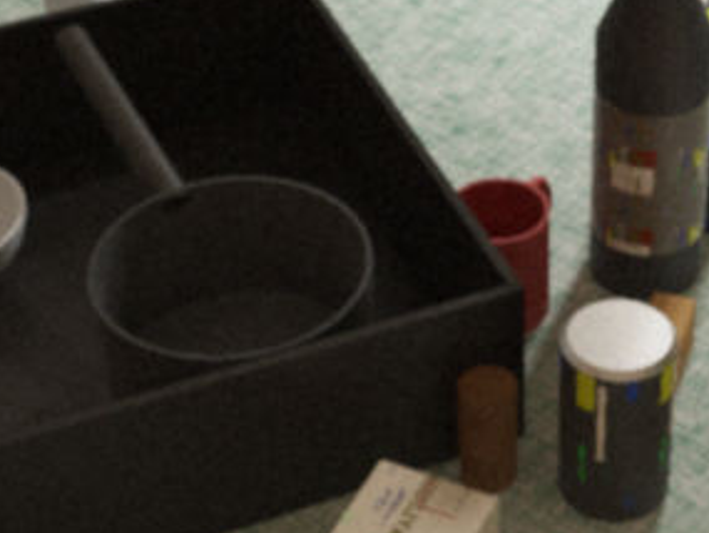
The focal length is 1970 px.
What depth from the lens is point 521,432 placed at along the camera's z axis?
1.203 metres

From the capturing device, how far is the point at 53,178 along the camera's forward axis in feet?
4.682

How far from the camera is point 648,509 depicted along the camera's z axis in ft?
3.746

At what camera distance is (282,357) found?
3.597ft

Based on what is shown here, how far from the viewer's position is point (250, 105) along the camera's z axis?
4.849 feet

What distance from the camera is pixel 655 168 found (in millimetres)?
1223

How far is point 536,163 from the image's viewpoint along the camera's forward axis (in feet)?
4.645
